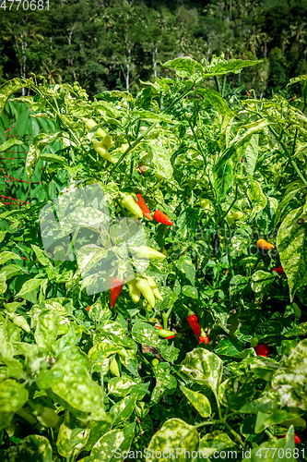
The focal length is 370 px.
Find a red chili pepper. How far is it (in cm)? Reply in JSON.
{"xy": [115, 289], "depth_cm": 56.2}
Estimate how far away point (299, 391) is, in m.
0.318
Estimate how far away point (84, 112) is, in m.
0.666
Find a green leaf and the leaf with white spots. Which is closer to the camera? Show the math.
Green leaf: pixel (72, 385), depth ≈ 31.0 cm
Leaf with white spots: pixel (203, 368), depth ≈ 41.7 cm
Compare the depths: 31.0 < 41.7
Closer to the camera: green leaf
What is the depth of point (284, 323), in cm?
58.6
